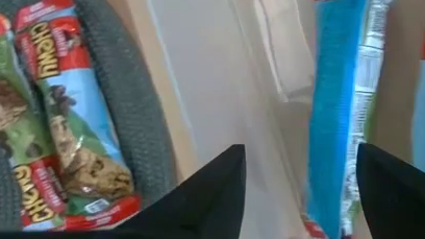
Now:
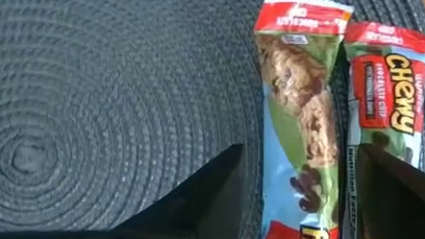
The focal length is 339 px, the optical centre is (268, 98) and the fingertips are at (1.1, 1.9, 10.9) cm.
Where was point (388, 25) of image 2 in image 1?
[38, 2]
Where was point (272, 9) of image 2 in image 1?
out of view
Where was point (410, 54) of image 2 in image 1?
[54, 15]
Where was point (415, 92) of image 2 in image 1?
[54, 43]
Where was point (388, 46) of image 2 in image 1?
[39, 19]
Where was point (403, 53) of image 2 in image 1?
[47, 18]
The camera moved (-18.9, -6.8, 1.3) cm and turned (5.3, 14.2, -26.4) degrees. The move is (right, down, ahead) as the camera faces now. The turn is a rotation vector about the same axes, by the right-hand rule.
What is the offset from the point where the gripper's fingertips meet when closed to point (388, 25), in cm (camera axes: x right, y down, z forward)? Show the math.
Match in image 1: (38, 2)
Lens distortion: small
With the camera's turn undone = (38, 2) rotated by (-5.3, -14.2, 26.4) degrees = (-17, -109)
Disparity in x = -17 - 388 = -405 px
Pixels from centre = -17 - 268 = -285 px
Depth = (focal length * move right - pixels from centre * move ahead) / disparity = (339 * (-18.9) - (-285) * 1.3) / (-405) = (-6407.1 - (-370.5)) / (-405) = -6036.6 / (-405) = 14.9 cm
Right of the camera = (x - centre x) * depth / focal length = (388 - 268) * 14.9 / 339 = 5.3 cm
Down from the camera = (y - centre y) * depth / focal length = (25 - 98) * 14.9 / 339 = -3.2 cm
From the fingertips = (right, down, depth) - fingertips = (5.3, -3.2, 14.9) - (1.1, 1.9, 10.9) = (4.2, -5.1, 4.0) cm
Between the fingers? no
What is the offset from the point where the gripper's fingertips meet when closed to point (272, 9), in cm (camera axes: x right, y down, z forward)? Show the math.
Match in image 1: out of view, so can't triangulate
Depth by eye ≈ 13.0 cm
Right of the camera = (x - centre x) * depth / focal length = (272 - 268) * 13.0 / 339 = 0.2 cm
Down from the camera = (y - centre y) * depth / focal length = (9 - 98) * 13.0 / 339 = -3.4 cm
From the fingertips = (right, down, depth) - fingertips = (0.2, -3.4, 13.0) - (1.1, 1.9, 10.9) = (-0.9, -5.3, 2.1) cm
Between the fingers? no
